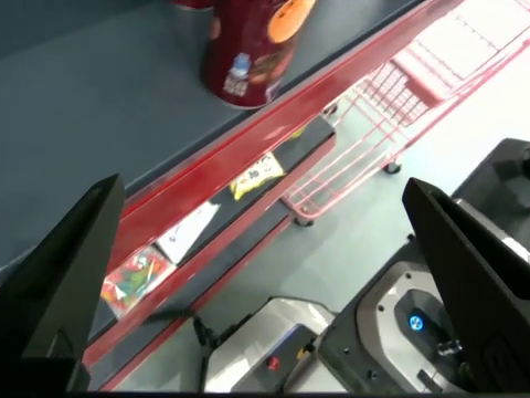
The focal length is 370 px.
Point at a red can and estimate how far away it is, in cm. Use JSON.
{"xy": [257, 25], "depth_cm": 22.6}
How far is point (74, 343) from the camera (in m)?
0.087
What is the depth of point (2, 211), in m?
0.210
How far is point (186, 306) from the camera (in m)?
1.029
